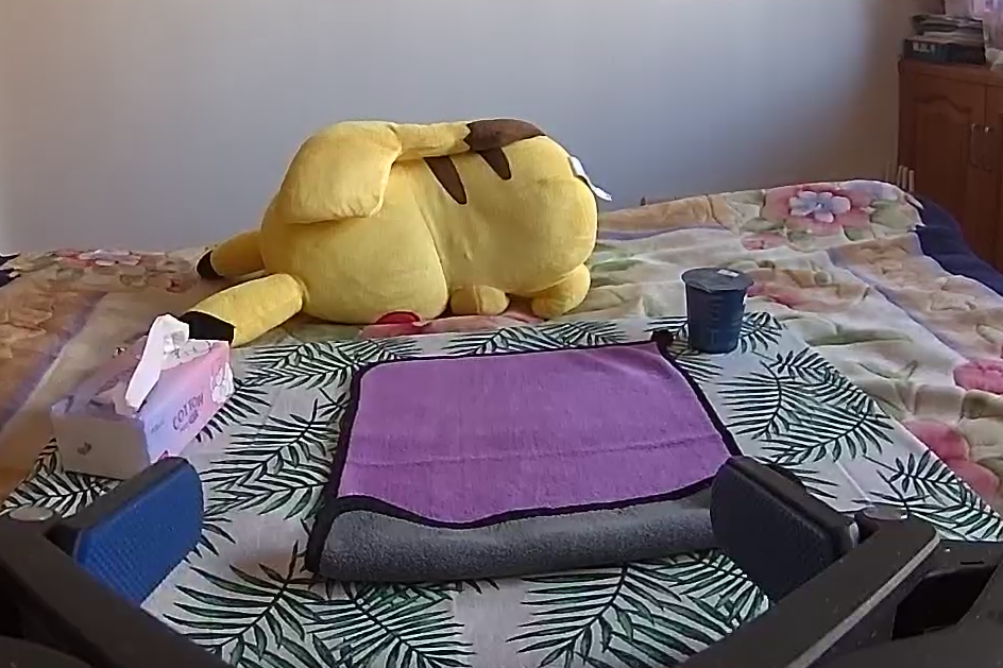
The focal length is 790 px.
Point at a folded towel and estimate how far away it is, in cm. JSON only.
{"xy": [524, 432], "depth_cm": 57.2}
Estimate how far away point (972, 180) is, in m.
1.567
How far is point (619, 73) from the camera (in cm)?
181.2
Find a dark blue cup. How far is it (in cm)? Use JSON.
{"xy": [715, 309], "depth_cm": 68.5}
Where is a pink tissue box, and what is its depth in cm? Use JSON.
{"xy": [147, 411], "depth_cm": 51.7}
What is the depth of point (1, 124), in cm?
176.0
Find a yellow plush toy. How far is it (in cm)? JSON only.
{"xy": [423, 225], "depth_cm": 85.8}
